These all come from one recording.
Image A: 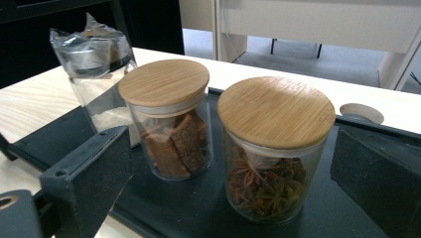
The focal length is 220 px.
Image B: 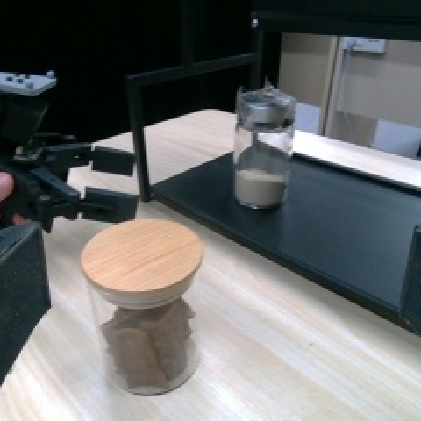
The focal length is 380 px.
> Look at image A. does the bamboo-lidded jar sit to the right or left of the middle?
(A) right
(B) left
(A)
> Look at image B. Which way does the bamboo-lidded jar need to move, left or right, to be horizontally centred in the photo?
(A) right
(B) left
(A)
